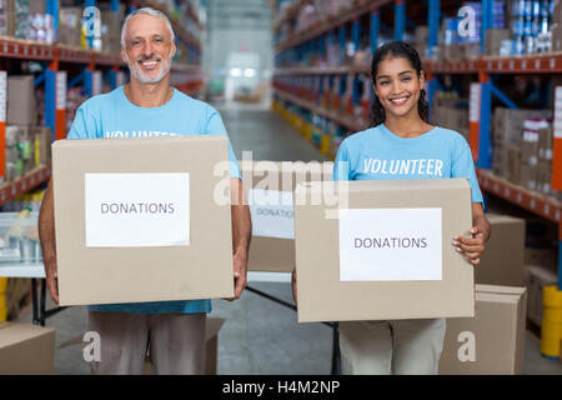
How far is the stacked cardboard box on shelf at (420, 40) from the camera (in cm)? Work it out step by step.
Edges: (422, 25), (422, 60)
Actual size ~ 31.7 cm
Size in the image = 60 - 25 = 35 px
Focal length ~ 760 px
Depth = focal length * actual size / size in the image = 760 * 31.7 / 35 = 688.3 cm
